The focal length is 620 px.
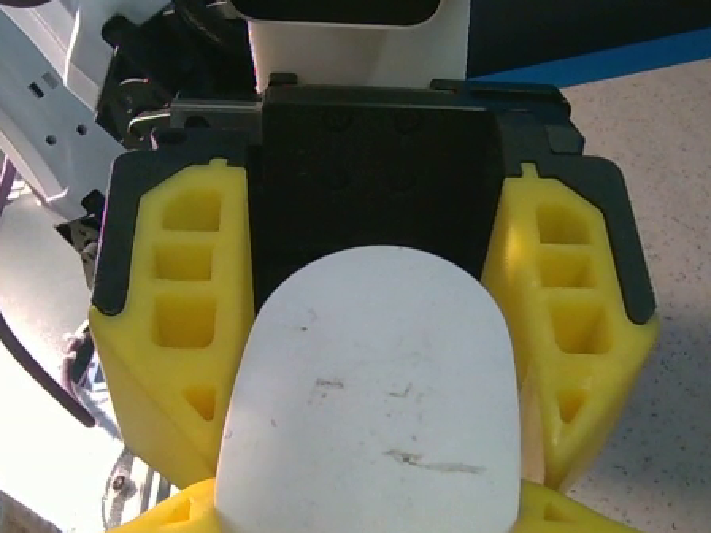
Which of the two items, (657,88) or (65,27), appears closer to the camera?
(65,27)

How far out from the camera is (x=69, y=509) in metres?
0.40

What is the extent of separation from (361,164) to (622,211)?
0.188ft

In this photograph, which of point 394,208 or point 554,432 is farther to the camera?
point 394,208

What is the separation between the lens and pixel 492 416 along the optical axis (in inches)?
3.15

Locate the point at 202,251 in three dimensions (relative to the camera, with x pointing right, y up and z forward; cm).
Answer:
(-2.7, 0.3, 11.2)

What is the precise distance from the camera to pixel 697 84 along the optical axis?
23.19 inches

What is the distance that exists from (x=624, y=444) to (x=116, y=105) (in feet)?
1.05

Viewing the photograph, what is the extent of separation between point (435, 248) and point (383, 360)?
7.4 cm

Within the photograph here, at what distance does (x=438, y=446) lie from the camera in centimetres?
7.7

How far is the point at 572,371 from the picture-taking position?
0.10 m

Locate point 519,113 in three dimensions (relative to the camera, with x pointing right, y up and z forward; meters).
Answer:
(0.037, 0.034, 0.140)

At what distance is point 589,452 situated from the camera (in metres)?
0.10

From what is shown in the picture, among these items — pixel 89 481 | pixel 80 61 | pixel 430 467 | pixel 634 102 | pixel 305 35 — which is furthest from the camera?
pixel 634 102

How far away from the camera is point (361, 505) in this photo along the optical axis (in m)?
0.07

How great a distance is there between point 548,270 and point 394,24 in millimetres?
55

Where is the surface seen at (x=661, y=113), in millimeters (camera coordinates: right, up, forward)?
(280, 140, 569)

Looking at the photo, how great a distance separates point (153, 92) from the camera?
250mm

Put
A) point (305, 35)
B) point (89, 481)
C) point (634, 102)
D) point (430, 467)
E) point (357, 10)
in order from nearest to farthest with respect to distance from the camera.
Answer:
point (430, 467), point (357, 10), point (305, 35), point (89, 481), point (634, 102)

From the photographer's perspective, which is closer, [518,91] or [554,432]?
[554,432]

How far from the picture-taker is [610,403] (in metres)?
0.10

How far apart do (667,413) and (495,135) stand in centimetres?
29.9

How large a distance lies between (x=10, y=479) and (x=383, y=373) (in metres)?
0.44
